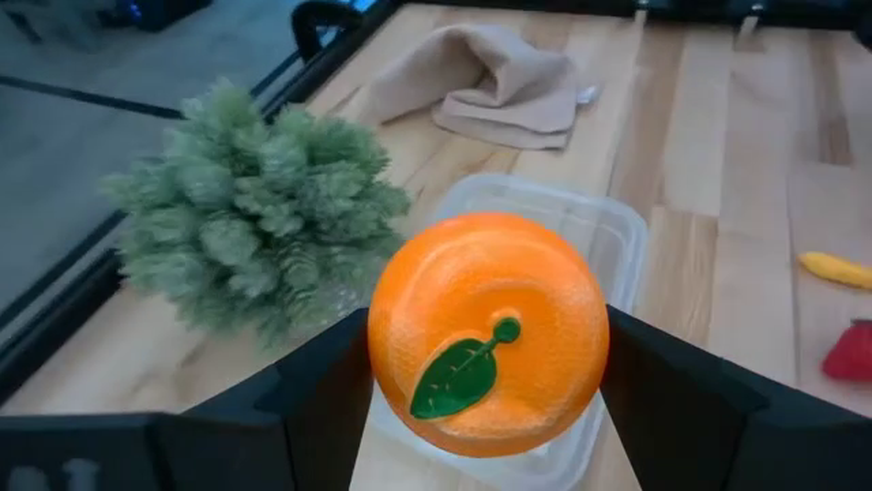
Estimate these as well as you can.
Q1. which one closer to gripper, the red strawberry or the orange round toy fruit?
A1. the orange round toy fruit

